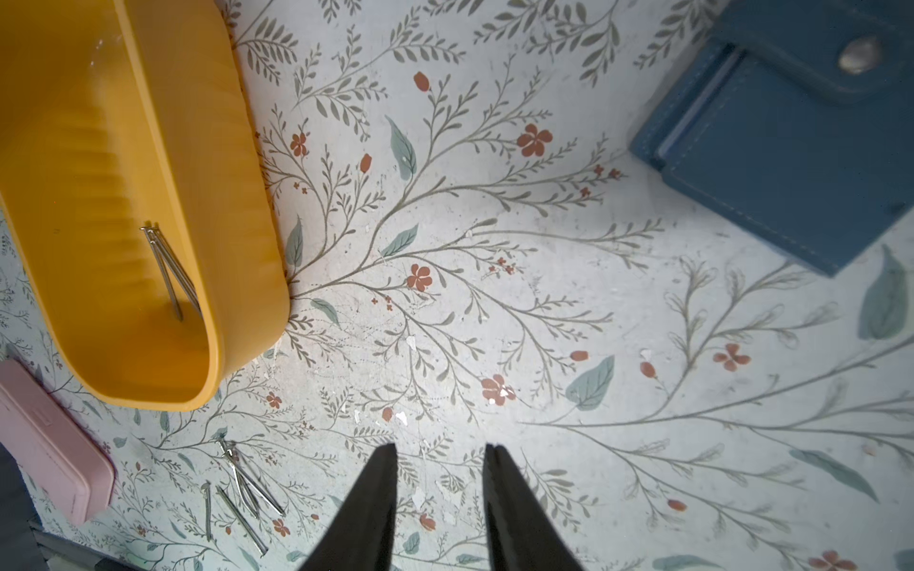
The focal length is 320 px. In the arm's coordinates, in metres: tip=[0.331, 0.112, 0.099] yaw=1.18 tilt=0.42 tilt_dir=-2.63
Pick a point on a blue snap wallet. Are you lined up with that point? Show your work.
Blue snap wallet: pixel (779, 132)
Going straight down, the gripper lands at: (501, 343)
Offset right in the image ≈ 0.096 m
Offset up in the image ≈ 0.093 m
Image right, in the arm's axes = (cos(yaw), sin(yaw)) = (cos(1.18), sin(1.18)) = (0.381, 0.925)
Image up, in the arm's axes = (-sin(yaw), cos(yaw)) = (-0.925, 0.381)
Move = offset right · image right + offset up · image up = 0.096 · (0.381, 0.925) + 0.093 · (-0.925, 0.381) = (-0.049, 0.124) m
New position = tip + move = (0.331, 0.112) + (-0.049, 0.124) = (0.282, 0.236) m
Distance to move = √((-0.049)² + 0.124²) = 0.133 m
Lined up (within 0.02 m)? 0.133 ≥ 0.02, so no
